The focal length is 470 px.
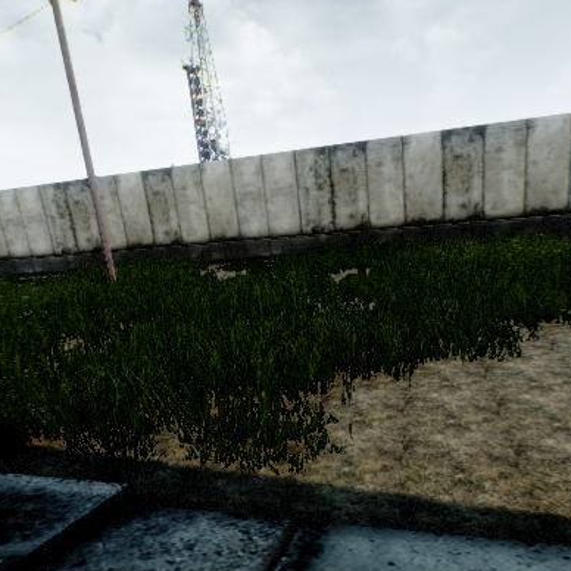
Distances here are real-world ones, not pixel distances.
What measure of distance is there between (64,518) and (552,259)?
1144 cm

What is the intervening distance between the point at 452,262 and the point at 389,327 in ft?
18.8

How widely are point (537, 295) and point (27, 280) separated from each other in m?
16.6

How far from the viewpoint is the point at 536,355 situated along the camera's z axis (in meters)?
6.53

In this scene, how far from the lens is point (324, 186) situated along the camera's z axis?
17.0m

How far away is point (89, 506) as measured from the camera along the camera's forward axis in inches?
142

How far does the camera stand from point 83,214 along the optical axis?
1969cm

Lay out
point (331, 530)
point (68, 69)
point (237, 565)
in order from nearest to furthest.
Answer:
point (237, 565), point (331, 530), point (68, 69)

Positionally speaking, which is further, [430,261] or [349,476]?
[430,261]

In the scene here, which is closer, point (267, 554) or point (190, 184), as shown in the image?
point (267, 554)

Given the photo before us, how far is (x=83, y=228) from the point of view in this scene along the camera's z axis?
19.8 m

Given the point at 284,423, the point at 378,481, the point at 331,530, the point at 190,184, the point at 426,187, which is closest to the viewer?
the point at 331,530

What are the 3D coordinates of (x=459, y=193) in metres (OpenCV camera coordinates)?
(5.73, -2.96, 16.02)

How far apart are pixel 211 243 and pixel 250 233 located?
170 cm

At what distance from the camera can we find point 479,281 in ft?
30.5

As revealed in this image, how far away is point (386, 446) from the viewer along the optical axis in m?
4.61

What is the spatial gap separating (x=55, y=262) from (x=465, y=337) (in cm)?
1891

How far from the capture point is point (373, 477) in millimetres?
4128

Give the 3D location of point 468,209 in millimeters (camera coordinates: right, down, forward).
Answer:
(6050, -2439, 16045)

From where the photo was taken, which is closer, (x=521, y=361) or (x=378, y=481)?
(x=378, y=481)

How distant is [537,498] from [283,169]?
1492 cm

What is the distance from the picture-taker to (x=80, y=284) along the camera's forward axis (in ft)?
49.8

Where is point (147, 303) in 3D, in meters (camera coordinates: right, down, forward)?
(-3.37, 0.48, 11.43)
